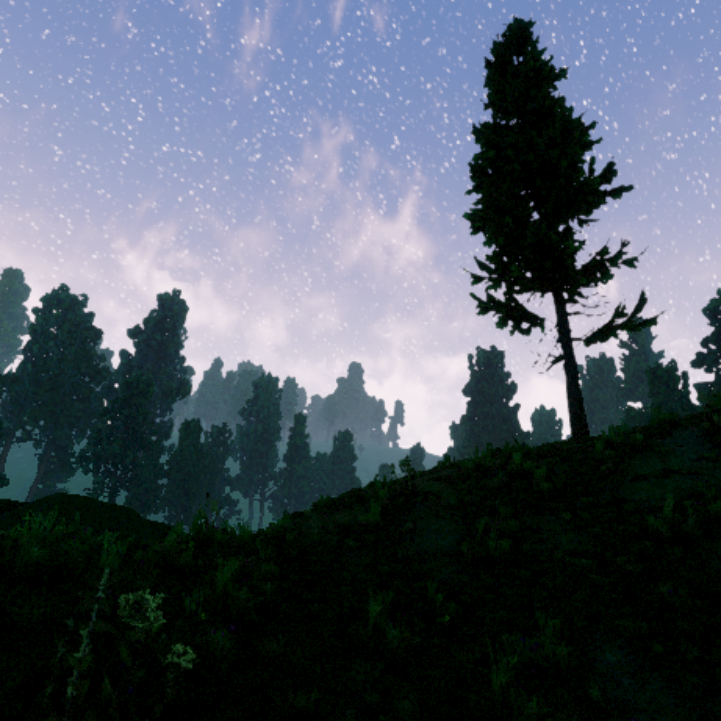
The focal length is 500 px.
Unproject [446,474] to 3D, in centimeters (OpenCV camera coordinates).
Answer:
(200, 258, 1150)

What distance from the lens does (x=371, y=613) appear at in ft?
14.5

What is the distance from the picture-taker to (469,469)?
37.0 ft

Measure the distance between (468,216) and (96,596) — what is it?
15976mm

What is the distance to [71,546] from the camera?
4889 mm

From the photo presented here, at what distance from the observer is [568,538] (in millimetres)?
7280

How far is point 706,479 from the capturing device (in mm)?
7965

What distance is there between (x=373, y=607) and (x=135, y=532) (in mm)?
8335

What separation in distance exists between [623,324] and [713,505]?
311 inches

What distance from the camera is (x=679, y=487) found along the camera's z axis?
312 inches

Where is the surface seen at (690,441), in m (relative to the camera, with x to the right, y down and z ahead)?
(6.40, 1.56, 9.49)

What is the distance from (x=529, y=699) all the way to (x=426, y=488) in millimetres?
7066

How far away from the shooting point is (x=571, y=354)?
1438 centimetres

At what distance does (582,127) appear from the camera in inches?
618

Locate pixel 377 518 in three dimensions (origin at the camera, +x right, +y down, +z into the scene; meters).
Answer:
(0.32, 2.64, 8.58)

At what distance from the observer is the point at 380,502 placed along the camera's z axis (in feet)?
30.1
